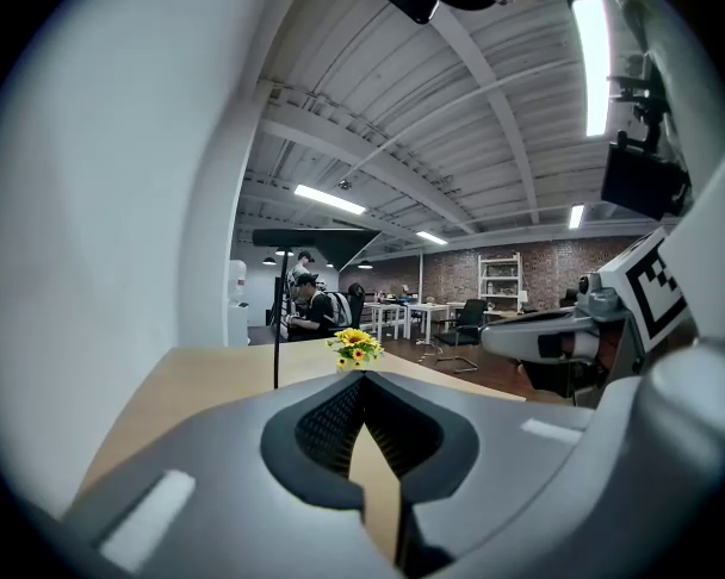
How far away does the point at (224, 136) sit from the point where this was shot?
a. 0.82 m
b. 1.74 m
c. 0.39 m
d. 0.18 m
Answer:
a. 0.82 m
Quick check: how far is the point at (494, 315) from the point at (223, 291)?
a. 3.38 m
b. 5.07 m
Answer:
b. 5.07 m
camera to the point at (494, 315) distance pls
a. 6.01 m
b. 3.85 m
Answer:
b. 3.85 m
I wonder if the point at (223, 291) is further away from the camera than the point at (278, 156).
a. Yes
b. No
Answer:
b. No
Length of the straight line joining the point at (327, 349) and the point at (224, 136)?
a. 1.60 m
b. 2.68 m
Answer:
a. 1.60 m
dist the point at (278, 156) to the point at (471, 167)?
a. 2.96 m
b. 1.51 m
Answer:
a. 2.96 m
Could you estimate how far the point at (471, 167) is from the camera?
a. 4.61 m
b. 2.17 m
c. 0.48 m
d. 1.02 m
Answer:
b. 2.17 m
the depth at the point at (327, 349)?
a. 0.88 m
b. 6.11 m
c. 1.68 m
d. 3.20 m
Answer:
a. 0.88 m
